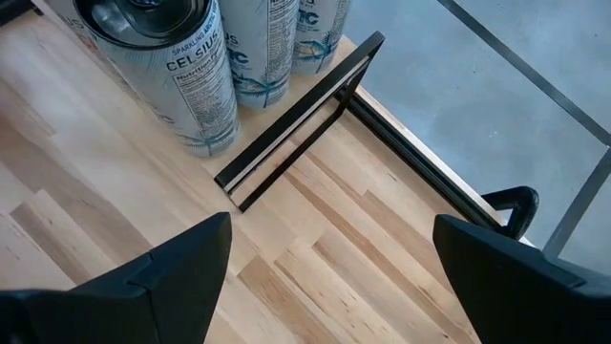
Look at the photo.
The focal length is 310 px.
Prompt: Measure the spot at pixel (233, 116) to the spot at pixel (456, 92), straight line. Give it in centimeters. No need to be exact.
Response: 155 cm

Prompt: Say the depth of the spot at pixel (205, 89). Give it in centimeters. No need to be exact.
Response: 17 cm

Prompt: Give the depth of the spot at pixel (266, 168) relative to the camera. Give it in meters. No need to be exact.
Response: 0.42 m

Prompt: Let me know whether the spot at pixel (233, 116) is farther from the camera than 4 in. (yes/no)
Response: Yes

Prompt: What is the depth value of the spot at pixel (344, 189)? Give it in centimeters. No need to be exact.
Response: 43 cm

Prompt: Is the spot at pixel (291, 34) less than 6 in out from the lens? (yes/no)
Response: No

